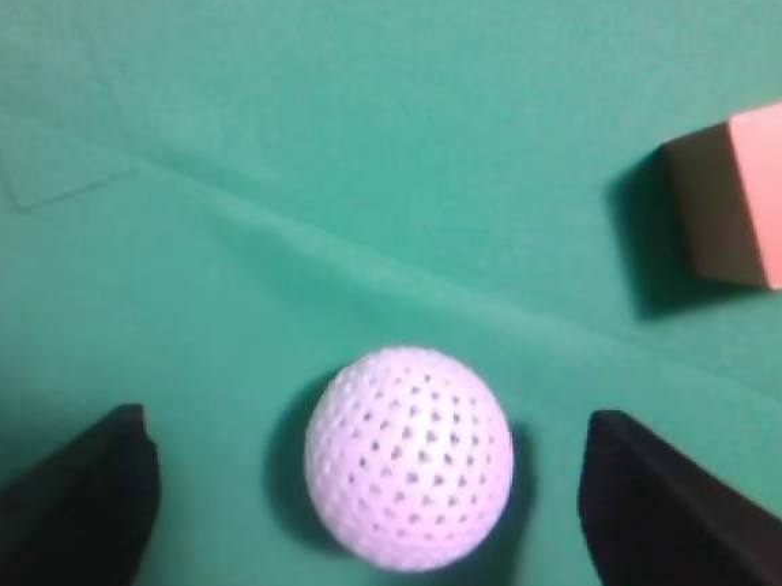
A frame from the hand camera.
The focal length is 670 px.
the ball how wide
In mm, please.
42 millimetres or so.

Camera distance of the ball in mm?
That's 122 millimetres.

